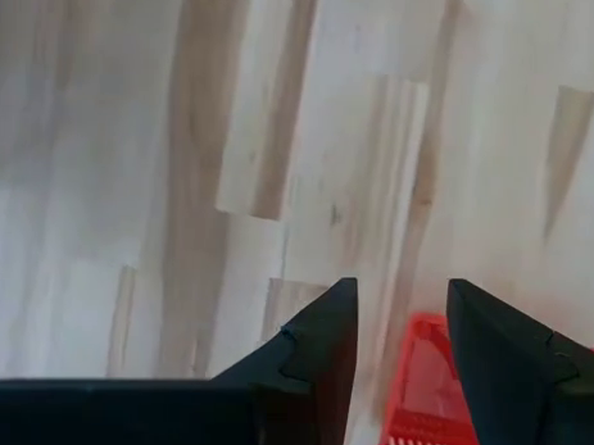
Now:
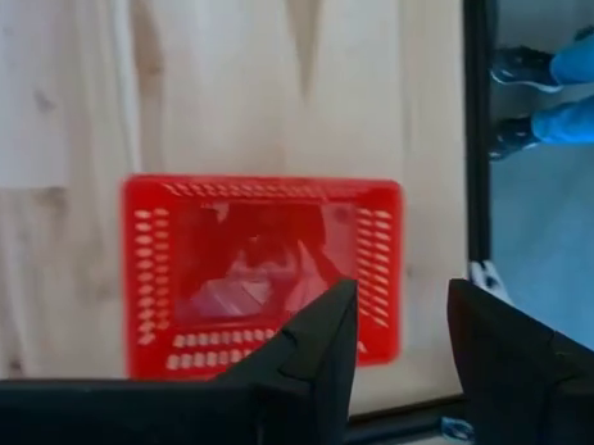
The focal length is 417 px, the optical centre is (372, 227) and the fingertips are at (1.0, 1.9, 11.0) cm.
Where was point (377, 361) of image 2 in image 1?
out of view
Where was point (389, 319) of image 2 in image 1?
out of view
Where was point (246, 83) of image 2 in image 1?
[497, 222]
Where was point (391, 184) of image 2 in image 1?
out of view
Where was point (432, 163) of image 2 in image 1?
out of view
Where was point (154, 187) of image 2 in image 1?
[430, 324]
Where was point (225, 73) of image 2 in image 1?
[481, 212]
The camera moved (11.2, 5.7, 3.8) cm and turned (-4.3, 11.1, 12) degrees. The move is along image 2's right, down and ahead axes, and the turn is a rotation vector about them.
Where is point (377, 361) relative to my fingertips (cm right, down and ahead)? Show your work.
Match in image 1: out of view, so can't triangulate
Depth ≈ 26.7 cm
Right of the camera = (x − centre x) × depth / focal length = (377 − 372) × 26.7 / 417 = 0.3 cm
Down from the camera = (y − centre y) × depth / focal length = (361 − 227) × 26.7 / 417 = 8.6 cm
Offset = (right, down, depth) − fingertips = (0.3, 8.6, 26.7) − (1.0, 1.9, 11.0) = (-0.7, 6.7, 15.7) cm
Would the fingertips close on that exact spot? no
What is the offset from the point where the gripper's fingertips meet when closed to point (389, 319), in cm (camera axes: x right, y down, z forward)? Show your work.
Match in image 1: out of view, so can't triangulate
Depth ≈ 26.8 cm
Right of the camera = (x − centre x) × depth / focal length = (389 − 372) × 26.8 / 417 = 1.1 cm
Down from the camera = (y − centre y) × depth / focal length = (319 − 227) × 26.8 / 417 = 5.9 cm
Offset = (right, down, depth) − fingertips = (1.1, 5.9, 26.8) − (1.0, 1.9, 11.0) = (0.1, 4.0, 15.8) cm
Would the fingertips close on that exact spot? no
